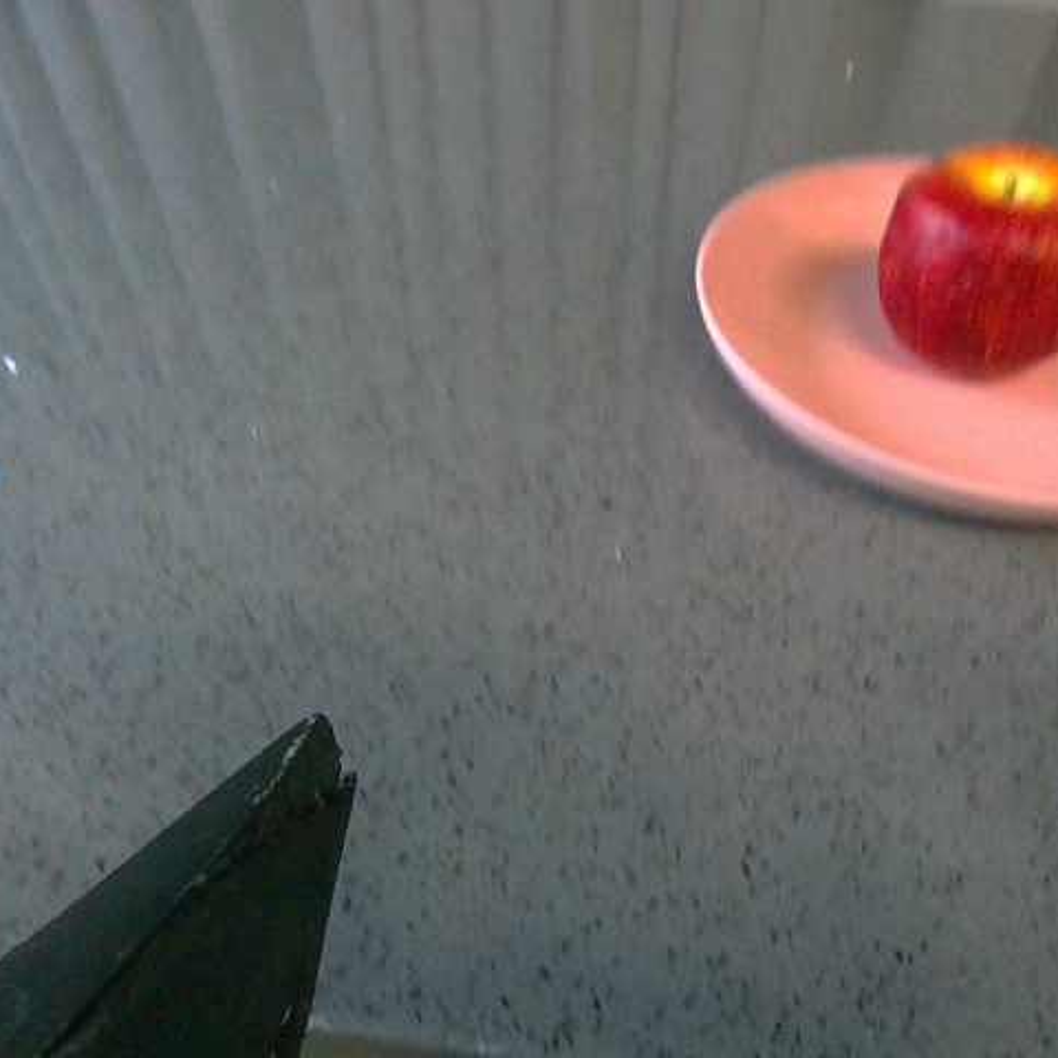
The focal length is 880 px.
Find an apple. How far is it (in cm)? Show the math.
Position in the image: (999, 241)
Endpoints: (948, 371), (1038, 146)
Apparent size = sqrt((1038 - 948)^2 + (371 - 146)^2) = 242 px
Actual size ≈ 7.6 cm
Depth = focal length * actual size / apparent size = 880 * 7.6 / 242 = 27.6 cm
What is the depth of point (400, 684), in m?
0.224
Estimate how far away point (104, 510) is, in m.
0.260
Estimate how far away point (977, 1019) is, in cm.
17.7
